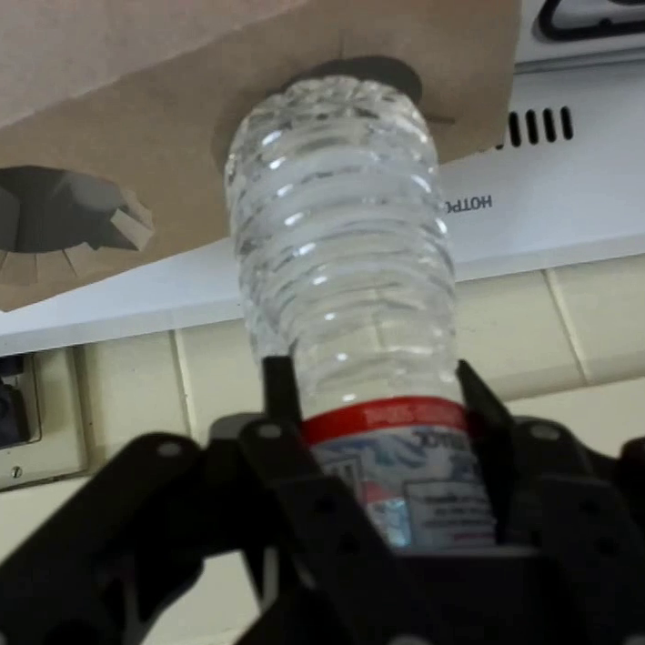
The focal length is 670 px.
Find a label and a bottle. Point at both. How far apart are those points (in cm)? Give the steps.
Label: pixel (392, 444), depth ≈ 13.2 cm
Bottle: pixel (331, 185), depth ≈ 16.4 cm
Difference across the image ≈ 5.9 cm
Depth difference = 16.4 − 13.2 = 3.2 cm
Distance = √(difference across the image² + depth difference²) = √(5.9² + 3.2²) = 6.7 cm
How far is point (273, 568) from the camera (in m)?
0.11
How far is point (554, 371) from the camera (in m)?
0.42
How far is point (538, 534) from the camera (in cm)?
9.7
